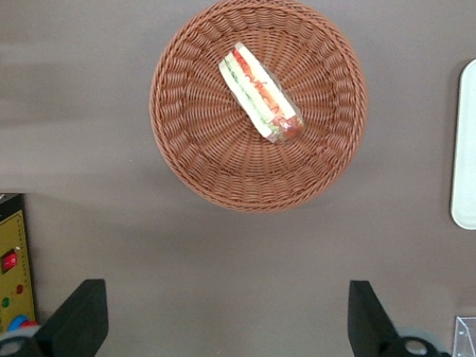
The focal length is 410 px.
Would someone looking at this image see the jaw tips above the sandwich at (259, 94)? no
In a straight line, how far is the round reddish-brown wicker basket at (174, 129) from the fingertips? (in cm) 44.3 cm
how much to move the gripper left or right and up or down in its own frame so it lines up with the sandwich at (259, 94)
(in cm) right by 1.1 cm; up by 6.8 cm
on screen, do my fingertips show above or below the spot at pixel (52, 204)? below
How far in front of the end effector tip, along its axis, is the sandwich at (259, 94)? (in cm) 36.0 cm
